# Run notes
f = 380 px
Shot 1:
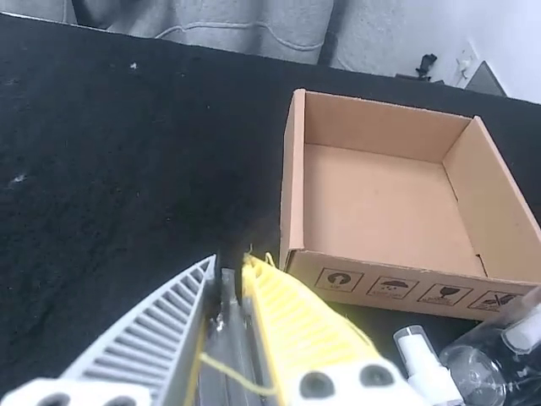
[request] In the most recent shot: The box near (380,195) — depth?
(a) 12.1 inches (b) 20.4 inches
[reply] a
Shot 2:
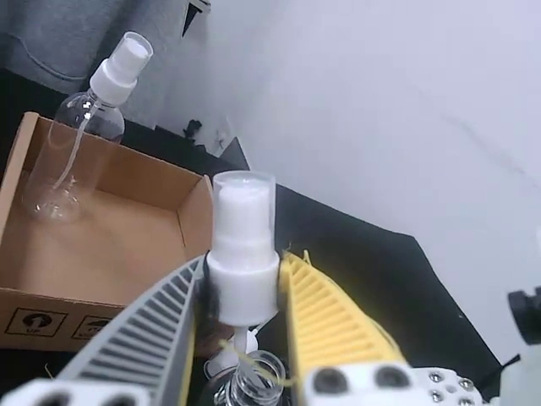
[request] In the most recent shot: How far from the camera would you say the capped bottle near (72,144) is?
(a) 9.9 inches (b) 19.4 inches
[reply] a
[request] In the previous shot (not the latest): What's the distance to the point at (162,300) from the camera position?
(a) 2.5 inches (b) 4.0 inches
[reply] b
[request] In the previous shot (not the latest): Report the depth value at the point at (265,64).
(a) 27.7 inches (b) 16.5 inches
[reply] b
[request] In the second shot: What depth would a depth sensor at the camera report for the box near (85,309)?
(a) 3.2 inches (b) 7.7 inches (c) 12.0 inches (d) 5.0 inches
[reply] b
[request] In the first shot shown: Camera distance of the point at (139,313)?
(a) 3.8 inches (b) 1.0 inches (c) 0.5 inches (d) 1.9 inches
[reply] a
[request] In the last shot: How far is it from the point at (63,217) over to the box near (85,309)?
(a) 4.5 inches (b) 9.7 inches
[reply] a
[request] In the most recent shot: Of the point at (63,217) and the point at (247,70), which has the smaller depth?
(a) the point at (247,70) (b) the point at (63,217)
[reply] b
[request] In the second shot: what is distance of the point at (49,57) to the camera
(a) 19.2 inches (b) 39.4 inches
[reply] a
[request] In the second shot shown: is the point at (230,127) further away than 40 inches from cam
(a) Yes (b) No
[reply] a
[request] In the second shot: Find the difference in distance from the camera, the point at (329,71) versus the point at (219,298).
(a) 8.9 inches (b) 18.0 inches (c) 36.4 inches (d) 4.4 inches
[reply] c
